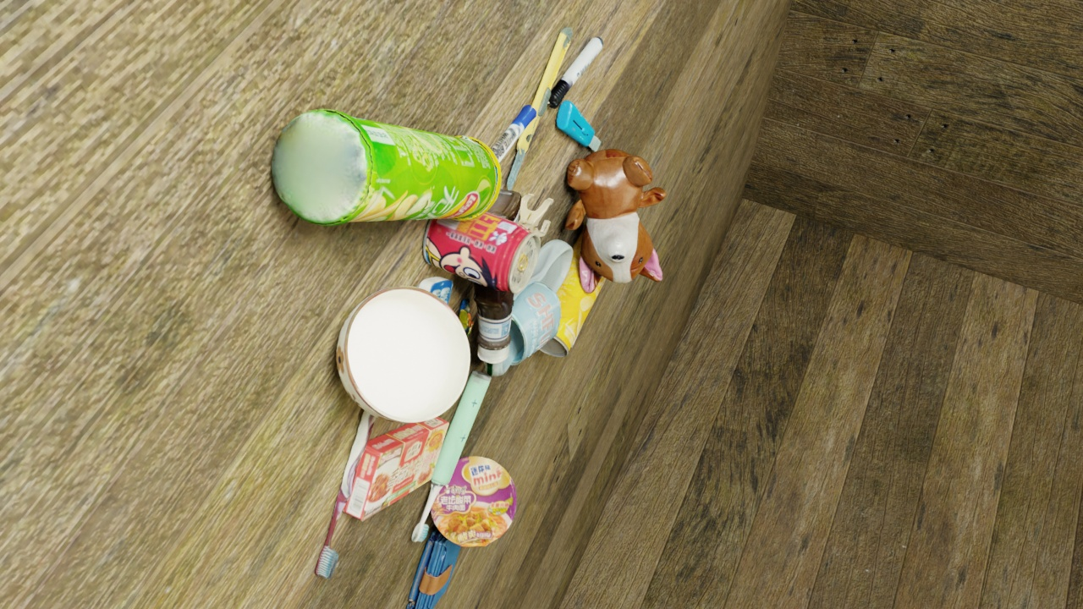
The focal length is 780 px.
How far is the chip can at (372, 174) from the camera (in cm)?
56.5
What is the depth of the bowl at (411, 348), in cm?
65.4
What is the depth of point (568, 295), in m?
1.122
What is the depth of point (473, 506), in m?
0.971
